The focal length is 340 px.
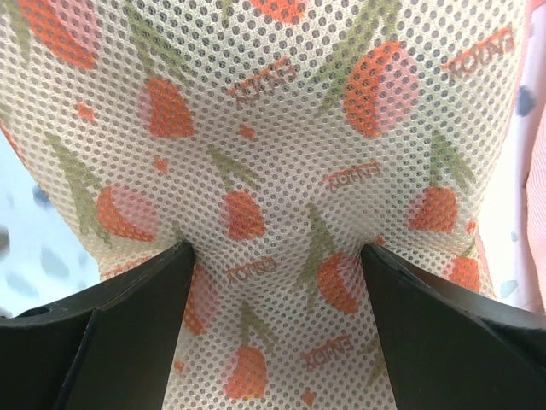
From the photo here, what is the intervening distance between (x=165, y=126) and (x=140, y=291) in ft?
0.178

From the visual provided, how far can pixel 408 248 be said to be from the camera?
0.135 meters

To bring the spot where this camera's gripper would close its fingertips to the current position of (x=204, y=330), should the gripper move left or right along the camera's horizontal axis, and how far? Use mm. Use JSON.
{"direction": "left", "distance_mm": 30}

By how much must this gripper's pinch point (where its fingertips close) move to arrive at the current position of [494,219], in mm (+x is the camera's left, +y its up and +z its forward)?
(-98, 14, 0)

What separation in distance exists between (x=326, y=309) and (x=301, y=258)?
0.94 inches

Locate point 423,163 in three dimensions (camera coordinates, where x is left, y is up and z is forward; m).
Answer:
(-0.049, 0.016, 0.114)

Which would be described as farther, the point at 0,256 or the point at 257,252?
the point at 0,256

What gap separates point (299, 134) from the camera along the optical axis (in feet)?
0.372

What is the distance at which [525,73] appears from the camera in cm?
13.3

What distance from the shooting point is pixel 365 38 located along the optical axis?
0.096m

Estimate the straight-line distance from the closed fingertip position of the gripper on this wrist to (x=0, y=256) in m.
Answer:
0.158

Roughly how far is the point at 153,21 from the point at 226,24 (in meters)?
0.021

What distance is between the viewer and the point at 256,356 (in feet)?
0.464

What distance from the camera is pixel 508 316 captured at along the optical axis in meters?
0.069

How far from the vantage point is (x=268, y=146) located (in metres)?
0.116

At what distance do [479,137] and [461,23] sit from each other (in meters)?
0.036

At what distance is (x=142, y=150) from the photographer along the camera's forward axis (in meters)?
0.117

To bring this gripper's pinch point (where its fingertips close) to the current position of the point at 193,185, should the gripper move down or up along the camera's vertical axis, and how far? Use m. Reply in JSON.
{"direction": "up", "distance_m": 0.027}

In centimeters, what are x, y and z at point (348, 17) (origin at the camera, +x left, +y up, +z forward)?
(-1.9, 5.4, 9.3)

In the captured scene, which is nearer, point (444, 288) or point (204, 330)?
point (444, 288)

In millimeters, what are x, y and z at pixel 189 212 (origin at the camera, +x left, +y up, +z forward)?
(34, -1, 128)

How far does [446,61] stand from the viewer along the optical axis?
0.320 ft

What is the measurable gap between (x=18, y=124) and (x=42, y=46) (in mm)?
28

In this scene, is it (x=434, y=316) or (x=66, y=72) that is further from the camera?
(x=66, y=72)

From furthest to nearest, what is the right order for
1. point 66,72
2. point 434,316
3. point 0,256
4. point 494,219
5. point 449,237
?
point 0,256 > point 494,219 > point 449,237 > point 66,72 > point 434,316

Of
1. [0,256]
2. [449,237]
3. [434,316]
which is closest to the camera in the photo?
[434,316]

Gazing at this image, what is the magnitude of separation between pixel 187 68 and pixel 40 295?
166 millimetres
